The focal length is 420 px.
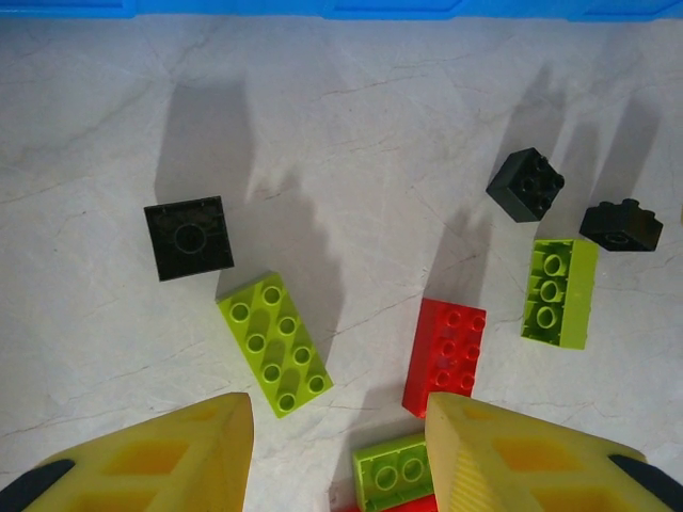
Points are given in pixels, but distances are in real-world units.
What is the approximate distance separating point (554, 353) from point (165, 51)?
0.945ft

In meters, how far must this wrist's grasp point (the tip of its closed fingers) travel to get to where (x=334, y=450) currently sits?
0.151

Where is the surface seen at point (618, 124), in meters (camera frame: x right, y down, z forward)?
(0.198, -0.093, 0.291)

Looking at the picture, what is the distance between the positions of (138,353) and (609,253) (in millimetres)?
304

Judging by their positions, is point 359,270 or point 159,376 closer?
point 159,376

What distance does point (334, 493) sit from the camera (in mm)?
227

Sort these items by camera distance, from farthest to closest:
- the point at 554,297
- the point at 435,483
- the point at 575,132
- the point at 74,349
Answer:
the point at 575,132 → the point at 554,297 → the point at 74,349 → the point at 435,483

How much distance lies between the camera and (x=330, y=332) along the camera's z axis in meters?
0.225

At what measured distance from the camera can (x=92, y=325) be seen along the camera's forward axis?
0.618 feet

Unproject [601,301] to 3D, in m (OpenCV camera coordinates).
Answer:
(0.185, 0.031, 0.289)

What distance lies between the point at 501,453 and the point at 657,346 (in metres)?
0.321

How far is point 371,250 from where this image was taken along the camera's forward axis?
23.2 cm

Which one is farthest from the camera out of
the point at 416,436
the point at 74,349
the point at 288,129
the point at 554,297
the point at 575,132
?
the point at 575,132

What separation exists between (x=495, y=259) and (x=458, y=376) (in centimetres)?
7.8

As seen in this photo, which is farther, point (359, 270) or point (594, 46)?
point (594, 46)

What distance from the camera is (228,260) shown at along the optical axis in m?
0.186

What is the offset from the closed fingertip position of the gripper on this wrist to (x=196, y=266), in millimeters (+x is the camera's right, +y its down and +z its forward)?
(-61, -31, 89)

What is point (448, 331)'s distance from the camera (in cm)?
22.7

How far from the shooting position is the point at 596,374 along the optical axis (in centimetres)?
28.8

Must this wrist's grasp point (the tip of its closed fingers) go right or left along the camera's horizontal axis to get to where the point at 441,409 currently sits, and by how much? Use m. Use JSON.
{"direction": "right", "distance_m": 0.020}

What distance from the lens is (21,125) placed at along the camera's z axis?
0.584 feet

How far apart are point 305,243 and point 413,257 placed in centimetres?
6.4

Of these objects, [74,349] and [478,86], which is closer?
[74,349]

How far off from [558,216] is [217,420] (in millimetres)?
267

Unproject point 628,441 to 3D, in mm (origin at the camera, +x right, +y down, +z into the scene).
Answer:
(212, 133, 300)

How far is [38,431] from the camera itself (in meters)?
0.182

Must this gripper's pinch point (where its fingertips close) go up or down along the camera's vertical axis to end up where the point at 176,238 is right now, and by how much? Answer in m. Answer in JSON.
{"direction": "up", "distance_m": 0.043}
